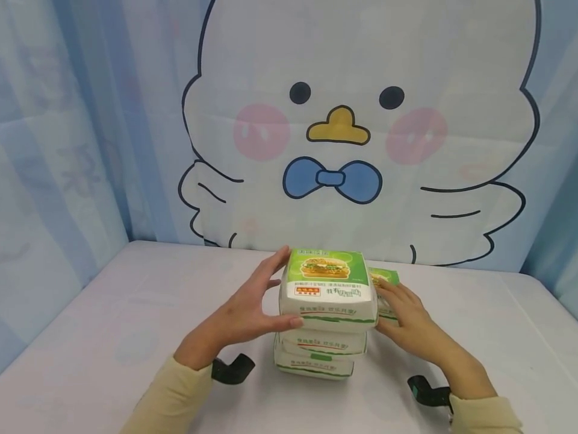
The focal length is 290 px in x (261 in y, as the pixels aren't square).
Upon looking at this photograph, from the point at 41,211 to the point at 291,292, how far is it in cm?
45.8

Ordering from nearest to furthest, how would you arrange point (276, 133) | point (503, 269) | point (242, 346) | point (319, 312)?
point (319, 312) < point (242, 346) < point (276, 133) < point (503, 269)

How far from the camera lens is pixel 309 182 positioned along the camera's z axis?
25.33 inches

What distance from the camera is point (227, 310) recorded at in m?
0.372

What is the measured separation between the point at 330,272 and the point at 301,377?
21.9 cm

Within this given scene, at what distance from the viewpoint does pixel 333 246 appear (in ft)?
2.363

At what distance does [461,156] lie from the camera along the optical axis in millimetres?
580

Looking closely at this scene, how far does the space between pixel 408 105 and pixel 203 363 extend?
0.550 metres

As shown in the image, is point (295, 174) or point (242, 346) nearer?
point (242, 346)

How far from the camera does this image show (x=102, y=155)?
0.607 meters

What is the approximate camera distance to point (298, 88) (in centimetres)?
53.5

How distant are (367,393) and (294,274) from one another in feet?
0.812

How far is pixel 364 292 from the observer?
13.96 inches

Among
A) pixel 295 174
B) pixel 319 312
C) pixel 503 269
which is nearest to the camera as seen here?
pixel 319 312

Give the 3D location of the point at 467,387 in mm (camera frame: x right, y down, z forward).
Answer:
(212, 223, 357)

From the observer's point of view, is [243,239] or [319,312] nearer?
[319,312]

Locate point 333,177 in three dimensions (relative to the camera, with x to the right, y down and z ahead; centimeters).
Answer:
(9.5, -9.6, 64.3)

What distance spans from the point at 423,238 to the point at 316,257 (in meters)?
0.384

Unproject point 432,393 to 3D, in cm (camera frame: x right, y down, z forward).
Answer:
(19.3, 26.3, 40.4)

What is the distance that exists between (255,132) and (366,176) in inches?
9.73

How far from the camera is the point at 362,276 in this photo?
381 mm

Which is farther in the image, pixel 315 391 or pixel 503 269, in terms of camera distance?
pixel 503 269

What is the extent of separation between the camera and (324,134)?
599 mm
